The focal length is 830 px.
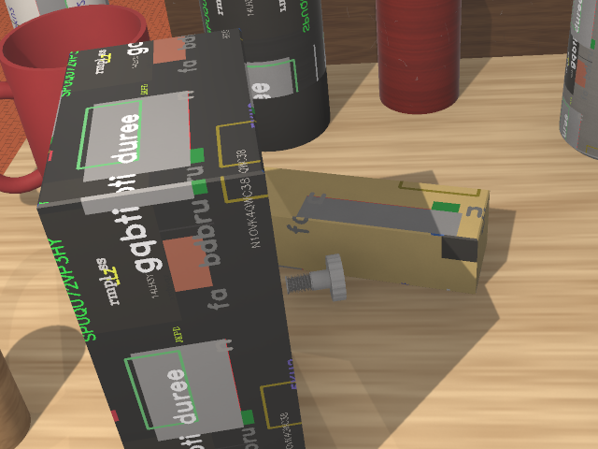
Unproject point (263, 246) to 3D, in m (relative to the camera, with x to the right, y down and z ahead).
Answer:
(-0.011, 0.007, 0.245)

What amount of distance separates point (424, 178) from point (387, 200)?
0.083 metres

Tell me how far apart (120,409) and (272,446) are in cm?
5.9

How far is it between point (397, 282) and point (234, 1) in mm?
191

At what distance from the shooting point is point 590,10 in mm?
455

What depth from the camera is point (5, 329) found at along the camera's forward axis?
43.6 cm

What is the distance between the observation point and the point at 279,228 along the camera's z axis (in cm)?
43.6

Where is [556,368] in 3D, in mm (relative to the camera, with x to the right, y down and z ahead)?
(118, 66, 380)

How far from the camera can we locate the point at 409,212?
422 mm

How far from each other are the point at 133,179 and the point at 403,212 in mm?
214

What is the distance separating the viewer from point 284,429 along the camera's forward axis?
29.8 centimetres

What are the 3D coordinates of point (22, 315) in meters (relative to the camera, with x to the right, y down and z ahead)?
(-0.148, 0.049, 0.444)

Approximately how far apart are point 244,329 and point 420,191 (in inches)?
7.69

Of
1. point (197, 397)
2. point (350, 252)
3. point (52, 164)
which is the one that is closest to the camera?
point (52, 164)

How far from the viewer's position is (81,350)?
1.374 ft

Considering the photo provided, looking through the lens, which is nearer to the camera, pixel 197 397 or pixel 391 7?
pixel 197 397

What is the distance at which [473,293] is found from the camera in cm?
42.2

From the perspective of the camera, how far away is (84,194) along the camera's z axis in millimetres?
229

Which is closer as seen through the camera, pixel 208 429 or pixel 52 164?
pixel 52 164

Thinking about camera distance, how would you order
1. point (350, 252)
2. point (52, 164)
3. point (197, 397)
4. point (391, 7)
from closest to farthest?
1. point (52, 164)
2. point (197, 397)
3. point (350, 252)
4. point (391, 7)

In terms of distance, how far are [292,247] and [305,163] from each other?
105 mm

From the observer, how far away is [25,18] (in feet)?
1.759

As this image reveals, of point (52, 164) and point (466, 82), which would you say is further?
point (466, 82)
